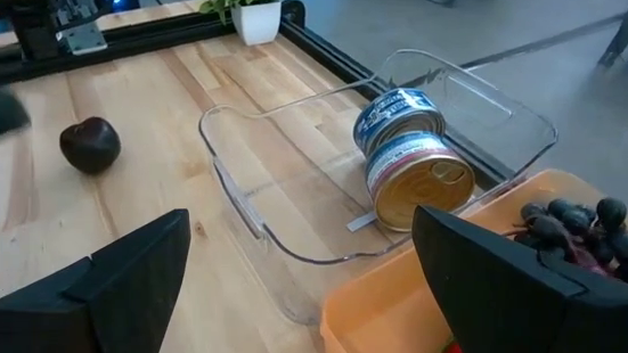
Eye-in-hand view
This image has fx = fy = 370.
Verify: width of the dark plum @ (89,146) > 1.2 inches? (Y/N) -> Y
How far away from the viewer does the dark plum @ (89,146) sit? Use inches. -> I'd estimate 14.3 inches.
